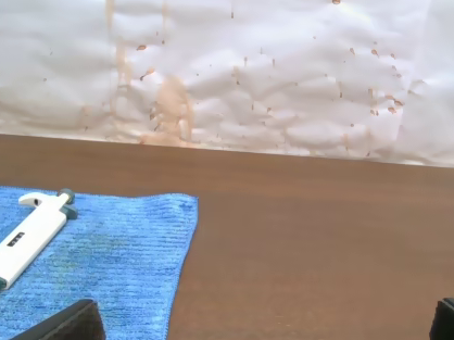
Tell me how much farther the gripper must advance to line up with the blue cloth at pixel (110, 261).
0.195 m.
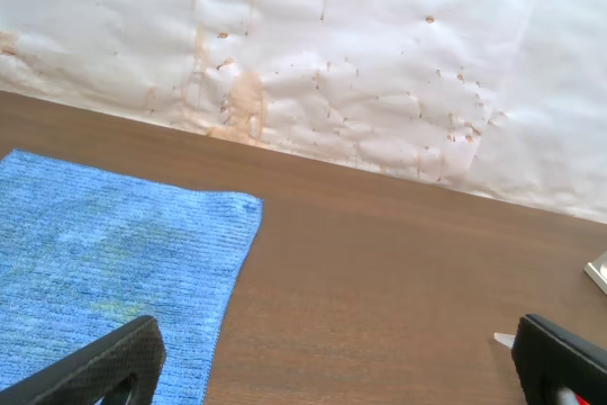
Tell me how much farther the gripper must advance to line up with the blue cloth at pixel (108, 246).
0.192 m.
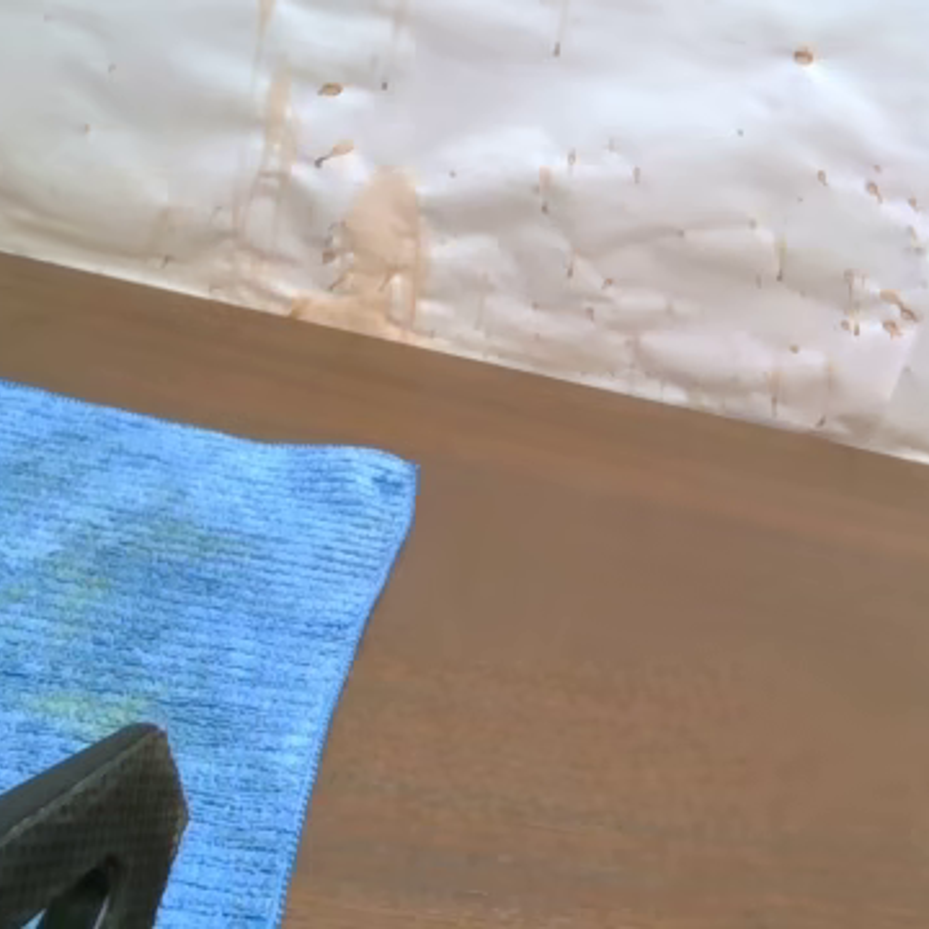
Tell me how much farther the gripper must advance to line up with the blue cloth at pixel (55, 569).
0.191 m.
